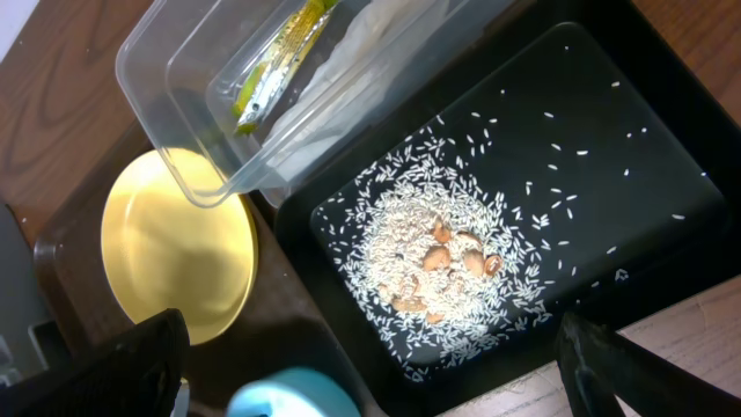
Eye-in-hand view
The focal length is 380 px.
side-to-side offset of the yellow plate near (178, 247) from fingertips
Report lengths in inches. 7.4 in left
how far ahead of the gripper tips is the yellow plate along its axis
Report lengths in inches. Approximately 9.7 in
